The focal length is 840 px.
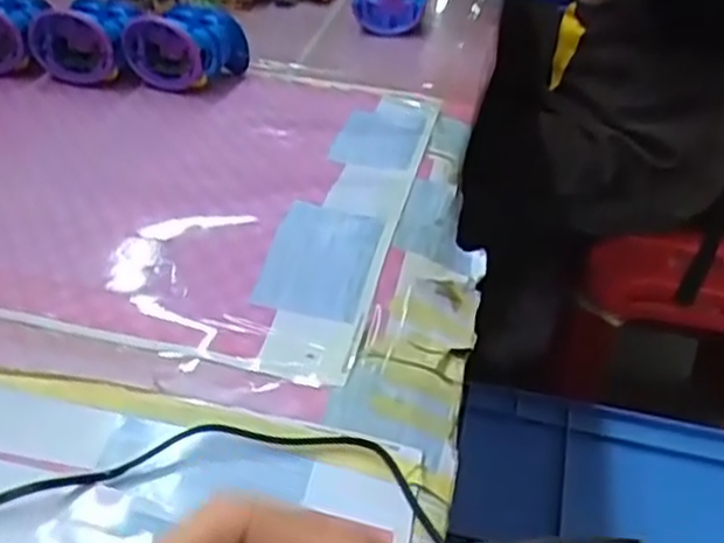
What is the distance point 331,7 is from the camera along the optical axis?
3.218 ft

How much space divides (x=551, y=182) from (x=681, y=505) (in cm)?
41.3

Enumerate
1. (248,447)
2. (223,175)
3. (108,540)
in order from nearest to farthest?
(108,540), (248,447), (223,175)

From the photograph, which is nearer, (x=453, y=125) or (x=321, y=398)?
(x=321, y=398)

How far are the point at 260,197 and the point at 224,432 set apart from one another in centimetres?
21.3

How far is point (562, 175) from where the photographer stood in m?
1.088

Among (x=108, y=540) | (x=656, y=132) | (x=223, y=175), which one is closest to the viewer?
(x=108, y=540)

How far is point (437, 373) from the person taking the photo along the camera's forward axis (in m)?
0.517

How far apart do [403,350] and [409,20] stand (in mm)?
489

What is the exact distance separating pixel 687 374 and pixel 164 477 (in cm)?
136.2

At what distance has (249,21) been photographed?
3.195ft

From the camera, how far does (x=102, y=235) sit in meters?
0.568

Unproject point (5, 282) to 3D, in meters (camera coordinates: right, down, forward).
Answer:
(-0.232, 0.007, 0.544)

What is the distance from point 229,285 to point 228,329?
3.4 centimetres

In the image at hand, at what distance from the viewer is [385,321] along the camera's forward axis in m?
0.539

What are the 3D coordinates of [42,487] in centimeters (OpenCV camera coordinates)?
(-15.5, 10.5, 40.8)

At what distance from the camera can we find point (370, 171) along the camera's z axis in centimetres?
65.8

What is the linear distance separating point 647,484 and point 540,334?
48.3cm

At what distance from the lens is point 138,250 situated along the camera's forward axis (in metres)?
0.561

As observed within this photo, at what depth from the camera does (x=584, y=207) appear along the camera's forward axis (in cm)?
110.3

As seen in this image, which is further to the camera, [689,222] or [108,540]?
[689,222]

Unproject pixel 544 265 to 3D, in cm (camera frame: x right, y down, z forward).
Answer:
(26.1, -0.8, 121.5)

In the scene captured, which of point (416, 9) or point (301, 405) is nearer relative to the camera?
point (301, 405)
